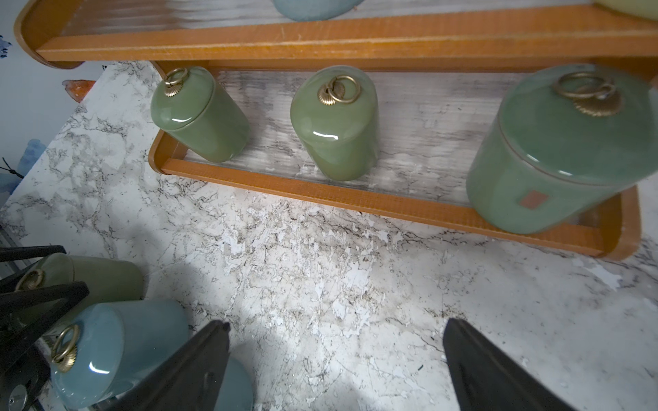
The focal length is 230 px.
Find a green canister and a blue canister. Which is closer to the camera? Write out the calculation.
Green canister: pixel (570, 146), depth ≈ 12.1 cm
Blue canister: pixel (122, 337), depth ≈ 19.5 cm
Compare the depths: 12.1 < 19.5
Closer: green canister
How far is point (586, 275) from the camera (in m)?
0.19
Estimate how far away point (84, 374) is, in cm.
18.2
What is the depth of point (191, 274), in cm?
28.1
